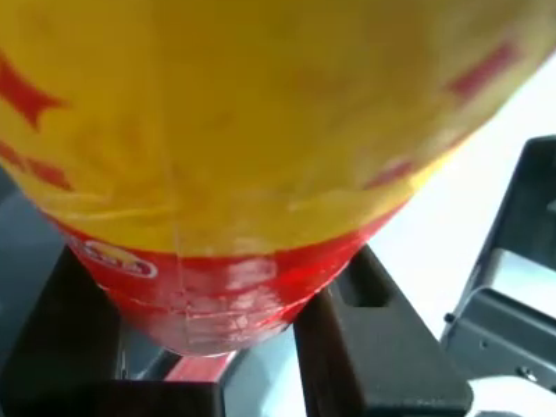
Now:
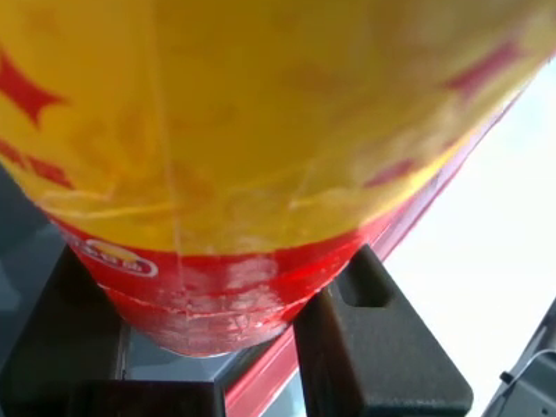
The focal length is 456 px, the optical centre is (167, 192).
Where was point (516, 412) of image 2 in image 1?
[460, 349]
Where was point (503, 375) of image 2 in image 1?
[447, 317]
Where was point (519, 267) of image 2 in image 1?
[452, 212]
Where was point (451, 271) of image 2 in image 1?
[390, 225]
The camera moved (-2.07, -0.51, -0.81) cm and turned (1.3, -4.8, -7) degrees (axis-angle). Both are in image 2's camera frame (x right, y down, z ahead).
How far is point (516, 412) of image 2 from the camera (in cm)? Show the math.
Match in image 1: (460, 349)
Lens distortion: too large to triangulate
Estimated depth: about 32.4 cm
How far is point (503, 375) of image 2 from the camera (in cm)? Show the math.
Match in image 1: (447, 317)
Lens distortion: too large to triangulate
Estimated depth: about 35.0 cm
